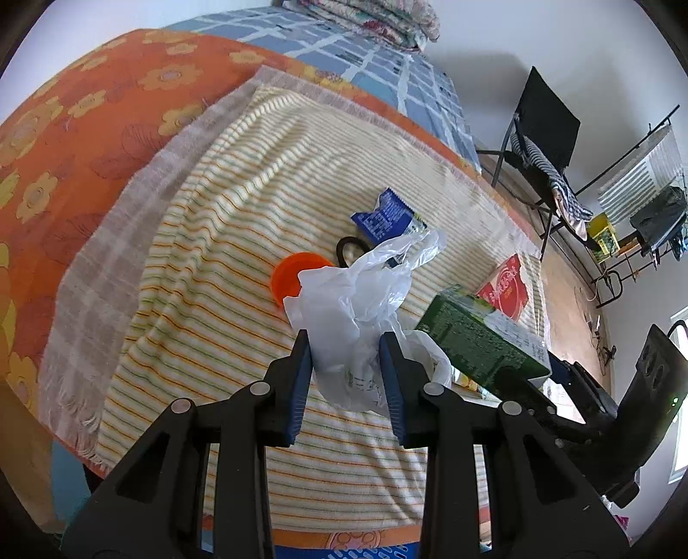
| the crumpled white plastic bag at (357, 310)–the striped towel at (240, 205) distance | 15.0cm |
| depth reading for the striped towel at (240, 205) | 20.6cm |
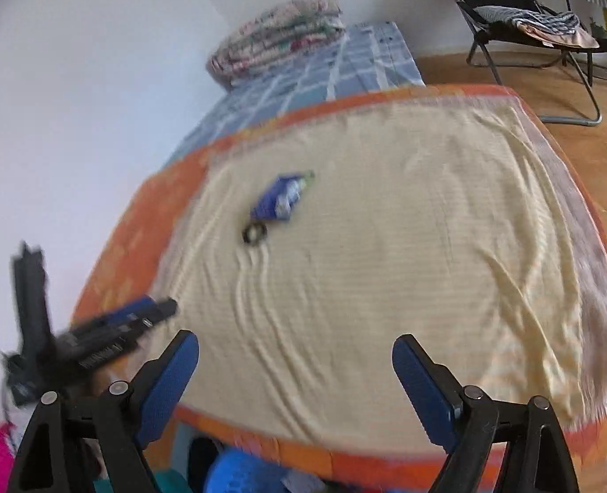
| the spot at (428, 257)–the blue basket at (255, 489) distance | 41.1cm |
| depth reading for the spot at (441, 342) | 19.6cm |
